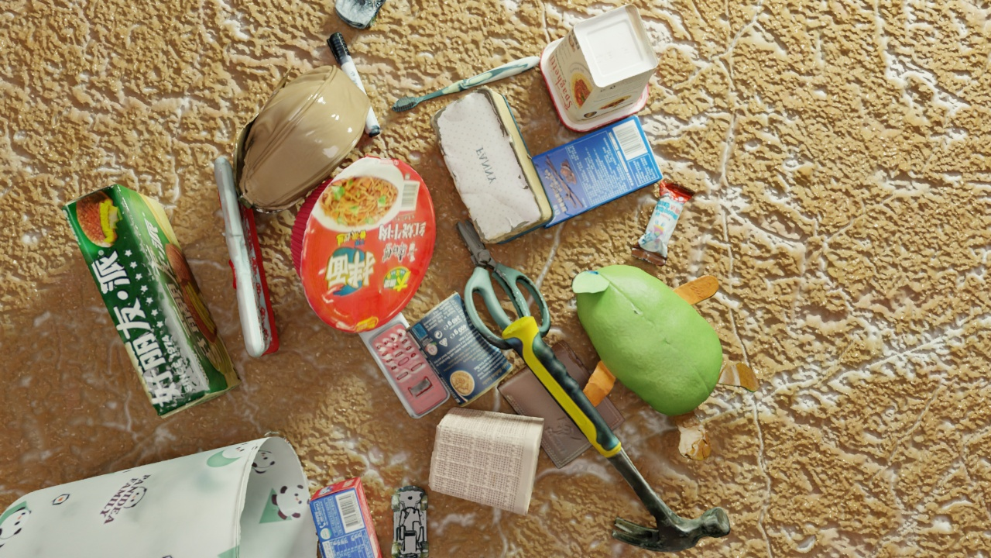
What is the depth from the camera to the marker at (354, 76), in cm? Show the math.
Edges: (333, 34), (376, 135)
Actual size across the line of sight ≈ 13.1 cm
Size in the image = √((376 − 333)² + (135 − 34)²) = 110 px
Focal length ≈ 710 px
Distance = focal length × actual size ÷ size in the image = 710 × 13.1 ÷ 110 = 84.6 cm
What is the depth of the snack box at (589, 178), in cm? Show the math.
Edges: (544, 190), (650, 146)
Actual size across the line of sight ≈ 13.8 cm
Size in the image = √((650 − 544)² + (190 − 146)²) = 115 px
Distance = focal length × actual size ÷ size in the image = 710 × 13.8 ÷ 115 = 85.2 cm
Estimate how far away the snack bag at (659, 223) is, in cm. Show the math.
Edges: (677, 184), (646, 260)
Actual size across the line of sight ≈ 10.0 cm
Size in the image = √((677 − 646)² + (260 − 184)²) = 82 px
Distance = focal length × actual size ÷ size in the image = 710 × 10.0 ÷ 82 = 86.6 cm
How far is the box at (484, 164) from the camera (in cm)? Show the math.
Edges: (461, 97), (519, 235)
Actual size across the line of sight ≈ 17.4 cm
Size in the image = √((519 − 461)² + (235 − 97)²) = 150 px
Distance = focal length × actual size ÷ size in the image = 710 × 17.4 ÷ 150 = 82.4 cm
